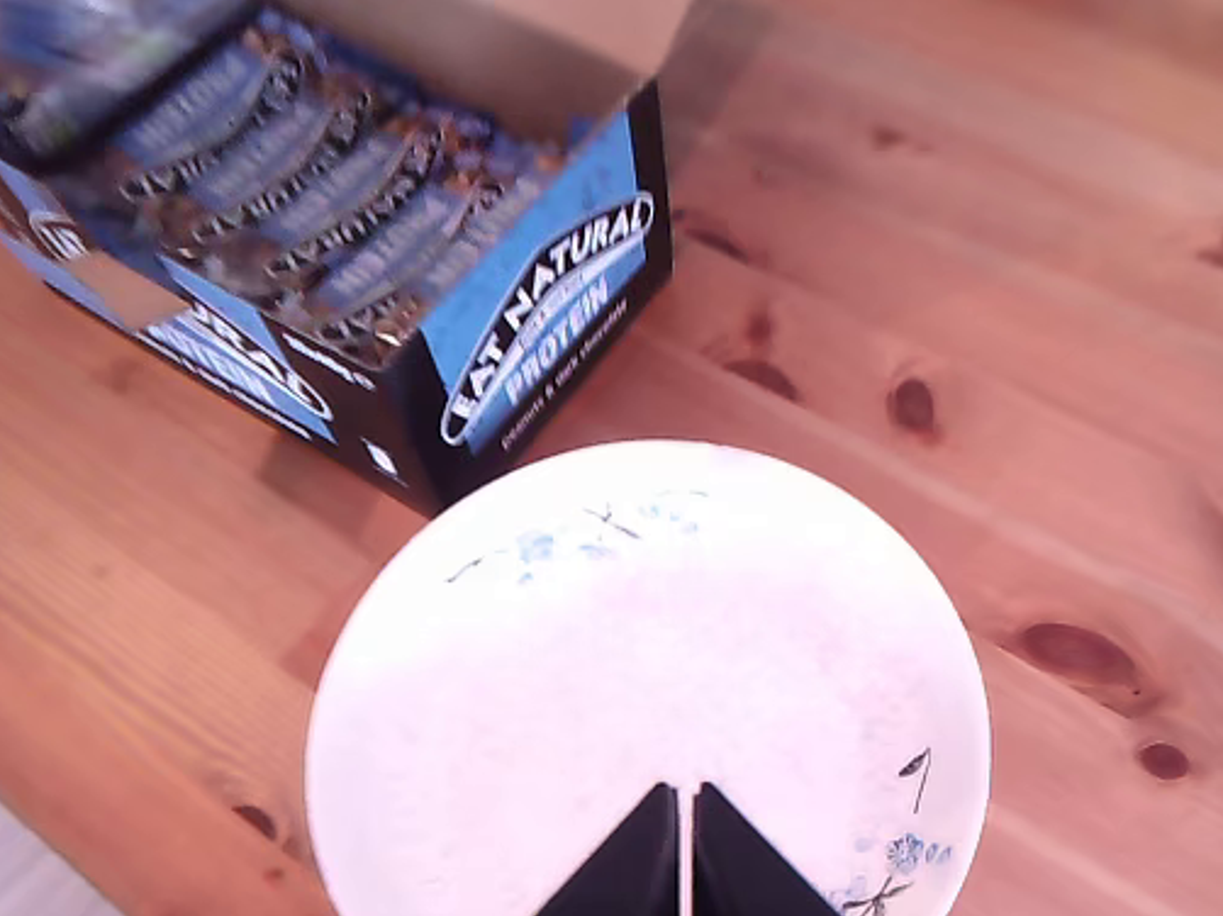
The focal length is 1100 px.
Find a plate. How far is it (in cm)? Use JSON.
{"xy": [654, 654], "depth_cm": 35.3}
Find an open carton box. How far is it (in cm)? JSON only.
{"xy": [361, 215], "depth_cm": 41.1}
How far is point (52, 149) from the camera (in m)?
0.42
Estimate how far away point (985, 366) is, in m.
0.41
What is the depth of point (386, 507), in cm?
40.0
